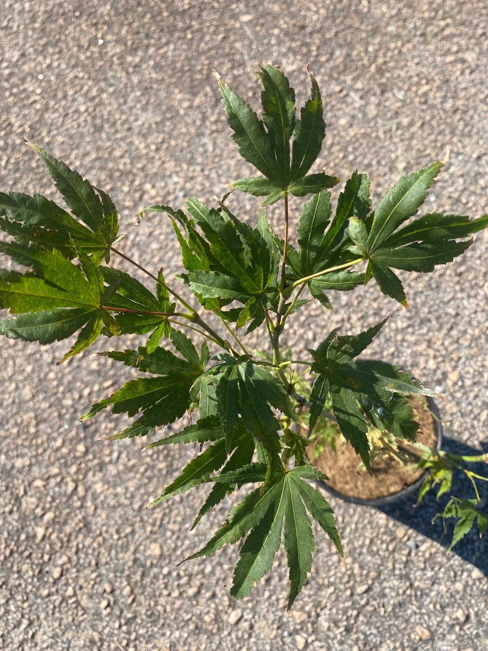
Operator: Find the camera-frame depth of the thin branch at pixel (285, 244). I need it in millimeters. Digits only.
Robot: 477
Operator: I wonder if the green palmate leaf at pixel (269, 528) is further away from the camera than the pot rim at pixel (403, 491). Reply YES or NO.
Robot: NO
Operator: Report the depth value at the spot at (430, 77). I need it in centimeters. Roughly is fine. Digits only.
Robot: 88
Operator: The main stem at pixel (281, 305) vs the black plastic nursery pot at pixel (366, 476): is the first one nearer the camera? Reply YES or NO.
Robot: YES
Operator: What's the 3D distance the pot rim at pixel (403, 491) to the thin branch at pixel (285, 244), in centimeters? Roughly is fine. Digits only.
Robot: 32
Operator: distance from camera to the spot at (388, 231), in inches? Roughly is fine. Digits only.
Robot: 18
